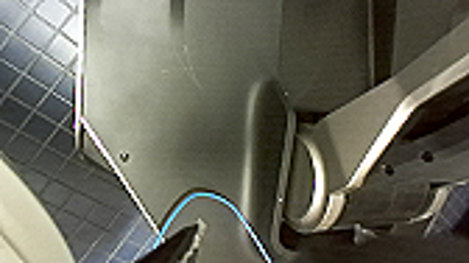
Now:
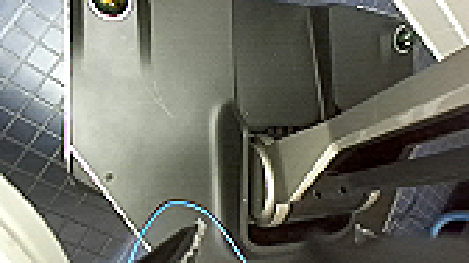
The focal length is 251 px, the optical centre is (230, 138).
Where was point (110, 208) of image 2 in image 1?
[119, 183]
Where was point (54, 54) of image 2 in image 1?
[67, 7]
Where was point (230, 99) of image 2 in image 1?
[273, 77]
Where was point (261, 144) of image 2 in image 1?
[307, 133]
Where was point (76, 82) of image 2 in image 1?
[92, 37]
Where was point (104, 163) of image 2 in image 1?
[120, 141]
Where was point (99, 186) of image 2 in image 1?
[113, 167]
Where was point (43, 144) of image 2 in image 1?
[50, 107]
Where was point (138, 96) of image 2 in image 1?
[165, 62]
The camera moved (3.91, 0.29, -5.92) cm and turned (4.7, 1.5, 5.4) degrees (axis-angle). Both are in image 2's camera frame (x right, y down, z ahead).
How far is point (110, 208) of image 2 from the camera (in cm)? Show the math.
In image 1: (119, 183)
Lens distortion: small
Without the rotation = (119, 183) rotated by (-4.7, -1.5, -5.4) degrees = (115, 216)
Disparity in y = 216 - 208 = 8 px, too small to triangulate
Depth ≈ 61.9 cm
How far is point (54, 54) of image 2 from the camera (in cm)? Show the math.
In image 1: (67, 7)
Lens distortion: small
Without the rotation = (67, 7) rotated by (-4.7, -1.5, -5.4) degrees = (53, 46)
Disparity in y = 46 - 54 = -8 px, too small to triangulate
Depth ≈ 54.7 cm
